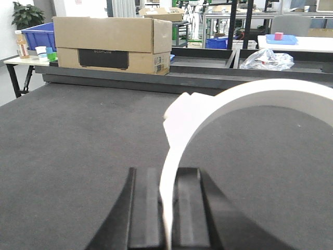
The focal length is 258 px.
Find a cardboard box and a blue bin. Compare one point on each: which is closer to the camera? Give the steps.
Cardboard box: pixel (112, 44), depth ≈ 108.7 cm
Blue bin: pixel (38, 32), depth ≈ 184.5 cm
Compare the depths: 108.7 < 184.5
Answer: cardboard box
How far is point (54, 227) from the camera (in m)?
0.48
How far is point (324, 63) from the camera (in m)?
1.74
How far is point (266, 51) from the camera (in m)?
1.68
